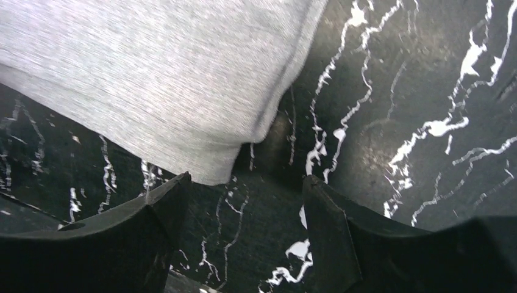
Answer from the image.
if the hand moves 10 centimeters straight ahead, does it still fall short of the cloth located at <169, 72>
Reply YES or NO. NO
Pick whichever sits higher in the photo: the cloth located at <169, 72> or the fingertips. the cloth located at <169, 72>
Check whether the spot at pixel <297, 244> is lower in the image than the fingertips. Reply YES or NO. YES
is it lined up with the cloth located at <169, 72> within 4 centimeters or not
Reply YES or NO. NO
